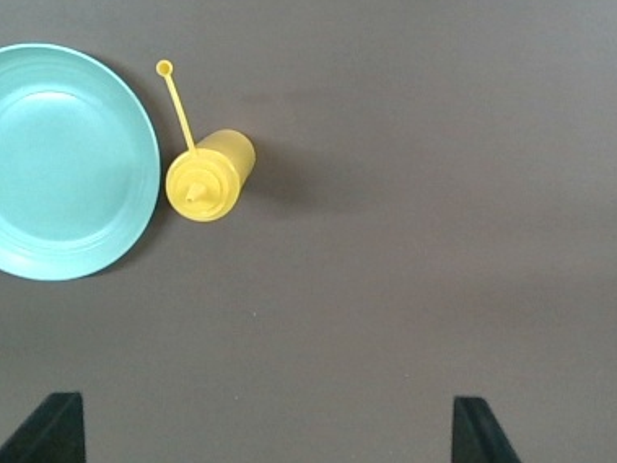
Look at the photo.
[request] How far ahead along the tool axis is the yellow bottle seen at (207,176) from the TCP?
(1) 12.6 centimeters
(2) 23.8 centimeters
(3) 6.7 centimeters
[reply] 2
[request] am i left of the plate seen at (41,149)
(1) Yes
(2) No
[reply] 2
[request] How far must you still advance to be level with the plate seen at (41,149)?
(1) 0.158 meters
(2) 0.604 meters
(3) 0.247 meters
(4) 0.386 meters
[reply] 4
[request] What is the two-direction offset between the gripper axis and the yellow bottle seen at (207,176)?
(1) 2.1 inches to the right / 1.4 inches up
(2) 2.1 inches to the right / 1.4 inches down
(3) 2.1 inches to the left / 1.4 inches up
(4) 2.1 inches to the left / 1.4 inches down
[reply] 3
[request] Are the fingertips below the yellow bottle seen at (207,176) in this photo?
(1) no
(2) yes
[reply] 2
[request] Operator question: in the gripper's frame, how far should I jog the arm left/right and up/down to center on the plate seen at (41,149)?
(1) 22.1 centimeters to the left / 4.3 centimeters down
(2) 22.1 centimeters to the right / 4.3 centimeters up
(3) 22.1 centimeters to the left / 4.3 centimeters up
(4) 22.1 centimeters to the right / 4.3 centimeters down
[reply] 3
